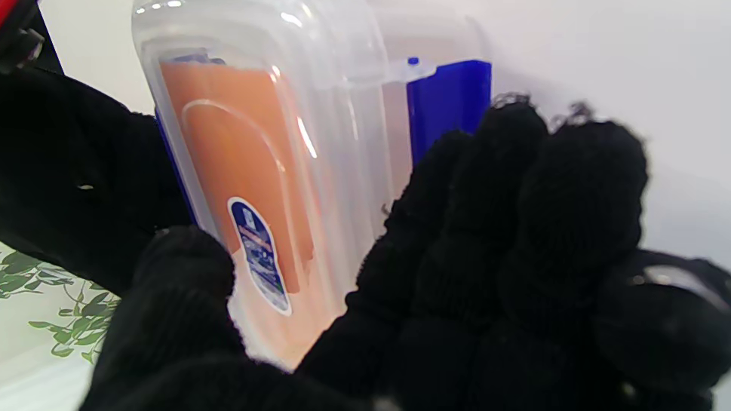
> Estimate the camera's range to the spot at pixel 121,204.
Approximately 0.207 metres
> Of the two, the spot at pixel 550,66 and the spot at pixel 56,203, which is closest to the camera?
The spot at pixel 550,66
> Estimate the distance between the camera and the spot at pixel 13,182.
Approximately 0.180 metres
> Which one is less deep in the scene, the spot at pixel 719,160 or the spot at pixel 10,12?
The spot at pixel 719,160
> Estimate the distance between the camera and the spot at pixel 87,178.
Approximately 0.195 metres
